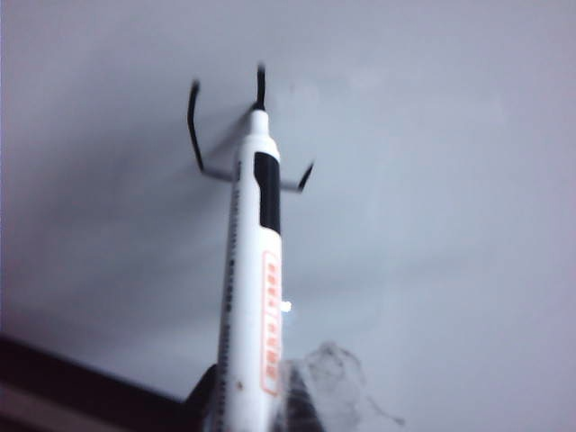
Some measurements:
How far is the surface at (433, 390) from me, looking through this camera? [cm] Approximately 24.0 cm
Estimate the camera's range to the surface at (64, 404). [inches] Approximately 13.9 in
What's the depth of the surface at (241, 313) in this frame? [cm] Approximately 9.8 cm
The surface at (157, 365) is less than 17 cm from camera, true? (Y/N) N
